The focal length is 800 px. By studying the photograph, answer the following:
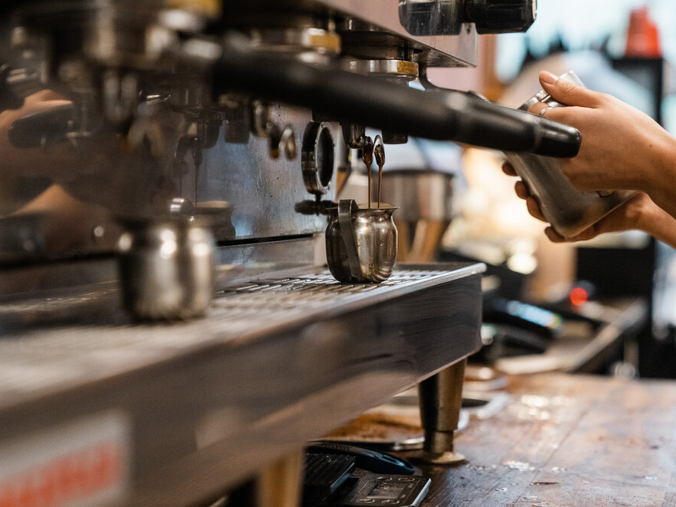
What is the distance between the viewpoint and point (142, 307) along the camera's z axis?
24.0 inches

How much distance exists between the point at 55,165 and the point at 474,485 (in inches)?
26.1

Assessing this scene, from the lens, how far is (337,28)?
81cm

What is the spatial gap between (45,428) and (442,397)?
821mm

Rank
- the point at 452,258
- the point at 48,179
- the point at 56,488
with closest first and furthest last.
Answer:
1. the point at 56,488
2. the point at 48,179
3. the point at 452,258

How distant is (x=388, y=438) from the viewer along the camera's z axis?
1266 mm

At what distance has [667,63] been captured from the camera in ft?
12.3

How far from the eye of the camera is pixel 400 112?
575 millimetres

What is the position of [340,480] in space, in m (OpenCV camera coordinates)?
(0.00, 0.26, 0.92)

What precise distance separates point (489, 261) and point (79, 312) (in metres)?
2.35

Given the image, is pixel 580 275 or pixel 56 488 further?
pixel 580 275

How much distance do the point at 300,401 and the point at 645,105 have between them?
334 cm

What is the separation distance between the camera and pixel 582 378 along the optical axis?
180 centimetres

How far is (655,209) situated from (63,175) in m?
1.03

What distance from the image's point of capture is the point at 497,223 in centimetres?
370

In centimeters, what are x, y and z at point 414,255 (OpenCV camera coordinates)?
(17, 1, 178)

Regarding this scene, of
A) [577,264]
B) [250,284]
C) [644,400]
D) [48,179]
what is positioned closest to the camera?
[48,179]

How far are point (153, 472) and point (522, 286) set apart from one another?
8.03 feet

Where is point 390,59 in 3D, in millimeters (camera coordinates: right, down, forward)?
(60, -224, 919)

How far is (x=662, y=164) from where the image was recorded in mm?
1069

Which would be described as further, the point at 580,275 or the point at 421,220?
the point at 580,275

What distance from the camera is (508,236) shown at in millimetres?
3622

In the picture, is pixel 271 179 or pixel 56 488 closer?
pixel 56 488
